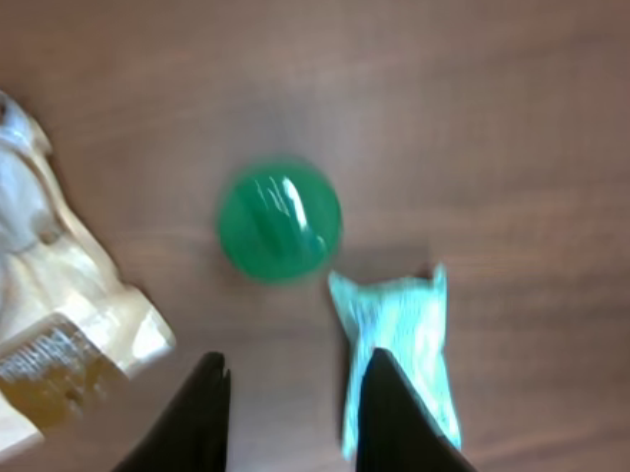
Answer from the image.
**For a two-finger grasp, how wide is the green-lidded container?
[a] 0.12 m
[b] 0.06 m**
[b] 0.06 m

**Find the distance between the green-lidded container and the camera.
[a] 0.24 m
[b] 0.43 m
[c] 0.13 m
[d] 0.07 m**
[a] 0.24 m

